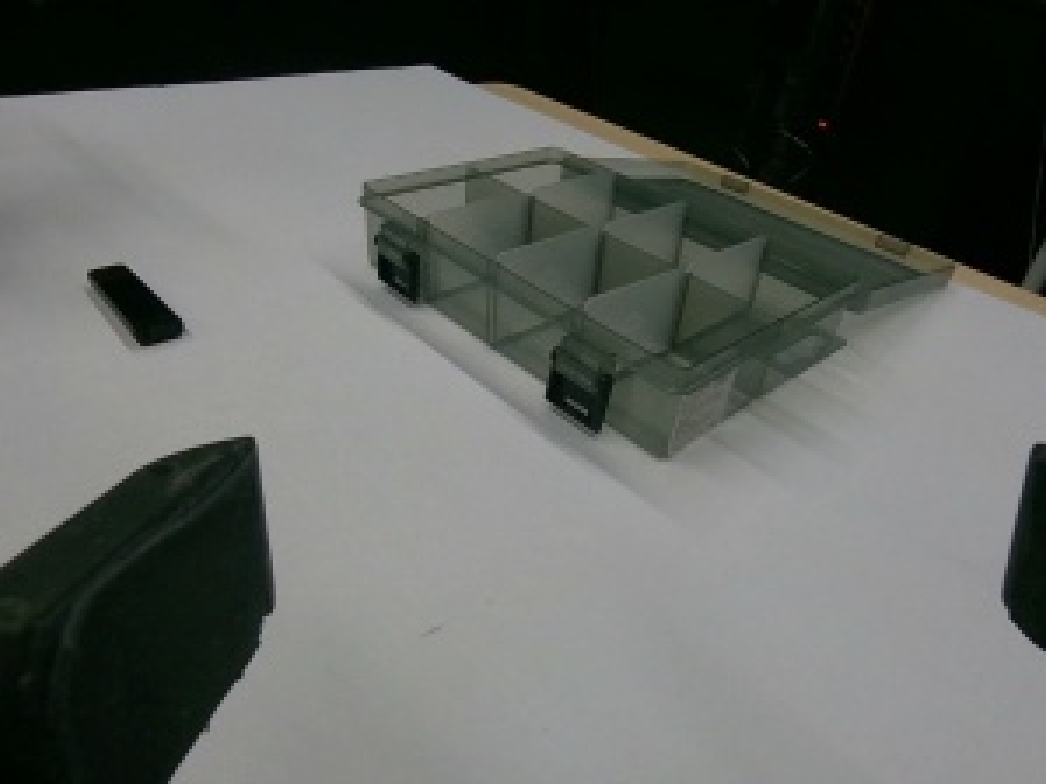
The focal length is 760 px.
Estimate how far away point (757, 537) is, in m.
0.25
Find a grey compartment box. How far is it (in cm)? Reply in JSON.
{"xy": [652, 288], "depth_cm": 30.5}
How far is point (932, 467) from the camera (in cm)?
29.4
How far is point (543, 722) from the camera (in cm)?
18.9
